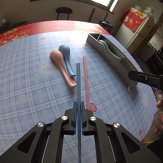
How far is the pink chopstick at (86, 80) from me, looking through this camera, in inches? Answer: Looks like 8.2 inches.
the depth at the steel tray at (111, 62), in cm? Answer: Roughly 26.6 centimetres from the viewpoint.
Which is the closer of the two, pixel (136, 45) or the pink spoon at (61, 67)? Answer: The pink spoon at (61, 67).
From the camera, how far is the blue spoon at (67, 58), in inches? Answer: The depth is 8.5 inches.
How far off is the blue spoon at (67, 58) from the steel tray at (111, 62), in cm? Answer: My estimate is 16.2 centimetres.
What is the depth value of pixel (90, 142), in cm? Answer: Maybe 13.2 centimetres.
